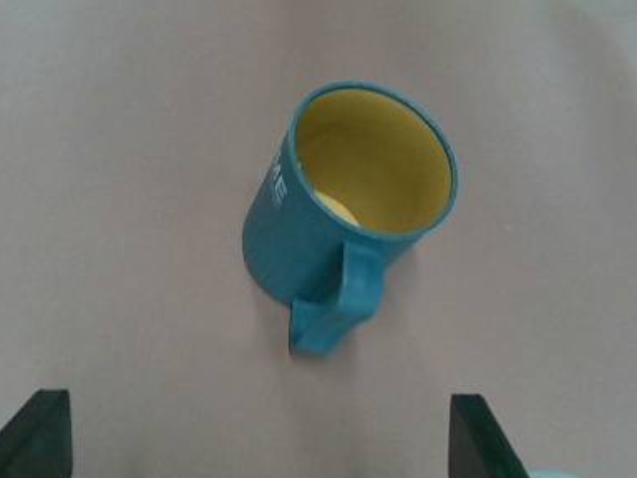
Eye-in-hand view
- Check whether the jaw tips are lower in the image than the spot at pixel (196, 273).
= yes
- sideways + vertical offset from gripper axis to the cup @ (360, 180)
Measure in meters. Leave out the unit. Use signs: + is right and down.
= (+0.041, -0.038)
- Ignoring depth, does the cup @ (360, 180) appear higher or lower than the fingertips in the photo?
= higher
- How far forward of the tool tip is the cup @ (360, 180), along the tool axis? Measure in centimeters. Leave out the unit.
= 18.0
